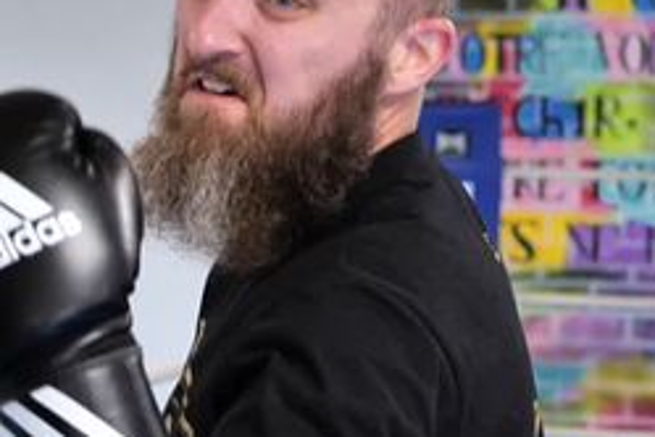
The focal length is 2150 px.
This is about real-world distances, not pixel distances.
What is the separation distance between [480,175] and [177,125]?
88.3 inches

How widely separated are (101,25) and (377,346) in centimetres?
261

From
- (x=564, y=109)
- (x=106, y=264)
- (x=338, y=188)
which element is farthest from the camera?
(x=564, y=109)

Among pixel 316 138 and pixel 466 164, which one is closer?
pixel 316 138

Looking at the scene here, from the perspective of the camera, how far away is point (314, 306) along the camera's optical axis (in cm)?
114

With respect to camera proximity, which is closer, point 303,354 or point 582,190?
point 303,354

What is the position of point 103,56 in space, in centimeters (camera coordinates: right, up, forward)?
(-38, 27, 367)

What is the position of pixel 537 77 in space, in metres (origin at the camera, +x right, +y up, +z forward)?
(0.35, 0.23, 3.57)

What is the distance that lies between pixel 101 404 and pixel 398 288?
0.18m

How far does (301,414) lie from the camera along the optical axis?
3.53ft

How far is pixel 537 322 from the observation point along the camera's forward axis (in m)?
3.60

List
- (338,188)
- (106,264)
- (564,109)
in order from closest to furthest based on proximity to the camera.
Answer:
1. (106,264)
2. (338,188)
3. (564,109)

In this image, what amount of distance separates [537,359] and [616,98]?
453 mm

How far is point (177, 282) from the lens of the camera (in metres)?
3.60

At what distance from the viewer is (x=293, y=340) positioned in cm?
112

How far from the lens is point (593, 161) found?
3.54 meters

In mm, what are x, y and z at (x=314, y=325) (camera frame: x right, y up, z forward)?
(-7, -56, 1124)

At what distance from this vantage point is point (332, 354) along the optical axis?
3.63ft

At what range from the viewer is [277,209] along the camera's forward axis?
1.30 meters

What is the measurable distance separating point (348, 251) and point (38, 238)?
22 centimetres

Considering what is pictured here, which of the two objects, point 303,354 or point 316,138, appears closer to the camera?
point 303,354

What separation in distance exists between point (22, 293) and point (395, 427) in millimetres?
203

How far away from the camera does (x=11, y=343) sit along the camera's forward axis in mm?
1066
